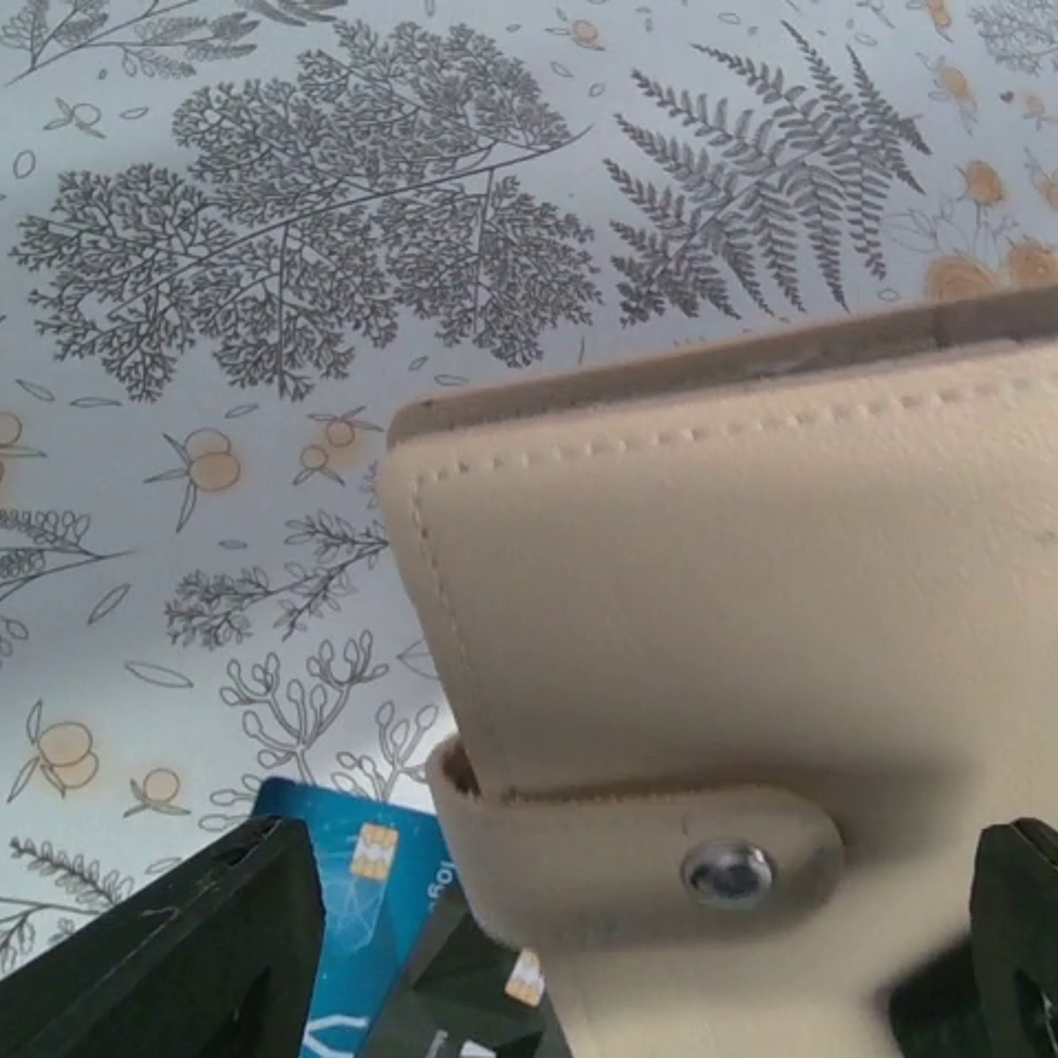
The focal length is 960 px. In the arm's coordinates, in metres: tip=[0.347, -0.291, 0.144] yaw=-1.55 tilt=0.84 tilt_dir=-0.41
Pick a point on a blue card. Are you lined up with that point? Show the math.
Blue card: pixel (384, 869)
Going straight down, the gripper lands at: (601, 867)
Error right in the image ≈ -0.002 m
Error up in the image ≈ -0.004 m
Image right, in the arm's axes = (cos(yaw), sin(yaw)) = (cos(-1.55), sin(-1.55)) = (0.021, -1.000)
Image up, in the arm's axes = (-sin(yaw), cos(yaw)) = (1.000, 0.021)
Move = error right · image right + error up · image up = -0.002 · (0.021, -1.000) + (-0.004) · (1.000, 0.021) = (-0.004, 0.002) m
Goal = tip + move = (0.347, -0.291) + (-0.004, 0.002) = (0.343, -0.289) m
Length of the move = √((-0.004)² + 0.002²) = 0.004 m
Lined up (within 0.02 m)? 0.004 < 0.02, so yes
